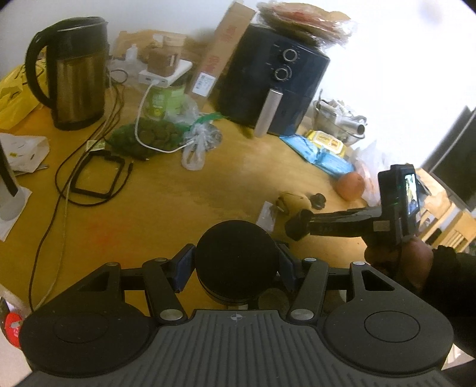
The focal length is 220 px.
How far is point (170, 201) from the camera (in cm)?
38.0
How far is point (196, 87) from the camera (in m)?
0.509
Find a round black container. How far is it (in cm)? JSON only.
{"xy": [236, 253], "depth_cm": 13.2}
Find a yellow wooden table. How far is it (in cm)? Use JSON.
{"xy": [167, 190], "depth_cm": 39.0}
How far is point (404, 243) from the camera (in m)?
0.207
